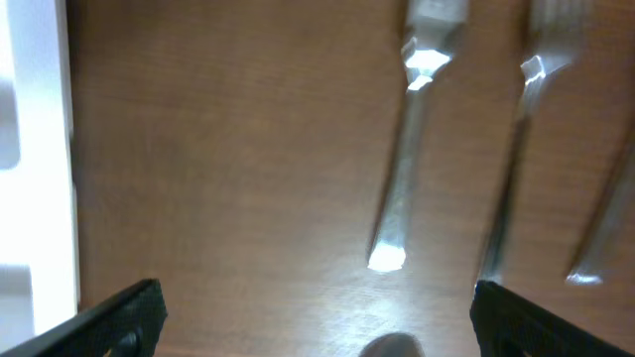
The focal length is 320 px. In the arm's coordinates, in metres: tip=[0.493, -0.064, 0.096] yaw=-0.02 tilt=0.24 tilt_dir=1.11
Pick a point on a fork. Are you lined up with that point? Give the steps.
Fork: at (559, 15)
Spot straight below the gripper: (297, 197)
Offset right in the image ≈ 0.150 m
Offset up in the image ≈ 0.106 m
Image right, in the arm's axes = (cos(yaw), sin(yaw)) = (cos(-0.02), sin(-0.02)) = (1.000, -0.020)
Image up, in the arm's axes = (-sin(yaw), cos(yaw)) = (0.020, 1.000)
Move = offset right × image right + offset up × image up = 0.150 × (1.000, -0.020) + 0.106 × (0.020, 1.000) = (0.152, 0.103) m
Goal = tip + move = (0.493, -0.064) + (0.152, 0.103) = (0.645, 0.039) m
Length of the move = √(0.152² + 0.103²) = 0.184 m
Lined up (within 0.02 m)? 0.184 ≥ 0.02, so no
